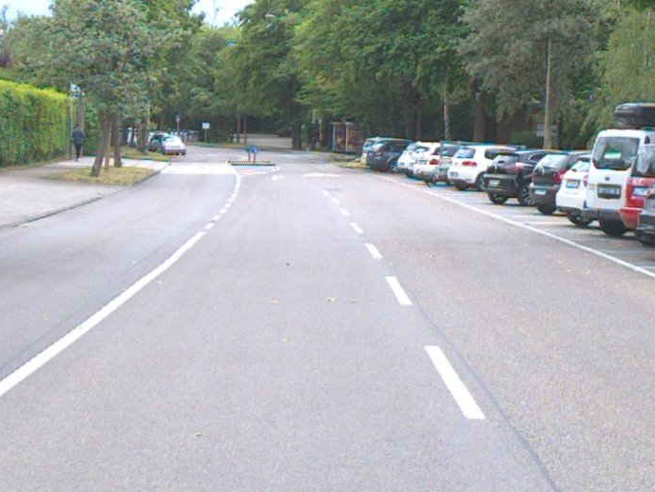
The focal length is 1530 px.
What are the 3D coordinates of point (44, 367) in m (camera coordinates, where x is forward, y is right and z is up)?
(10.29, -1.87, -0.76)

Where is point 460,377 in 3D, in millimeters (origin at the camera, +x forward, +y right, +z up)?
(9898, 856, -800)

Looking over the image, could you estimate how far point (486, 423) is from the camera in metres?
8.28

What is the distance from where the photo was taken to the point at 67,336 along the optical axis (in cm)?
1186

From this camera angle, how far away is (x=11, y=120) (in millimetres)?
54969

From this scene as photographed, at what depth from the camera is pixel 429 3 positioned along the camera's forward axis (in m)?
70.7

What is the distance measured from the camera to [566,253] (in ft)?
69.2

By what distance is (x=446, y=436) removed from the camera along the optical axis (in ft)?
26.1

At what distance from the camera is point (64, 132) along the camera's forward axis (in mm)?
72473

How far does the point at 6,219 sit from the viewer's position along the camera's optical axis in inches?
1091

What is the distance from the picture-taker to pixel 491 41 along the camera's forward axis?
2345 inches
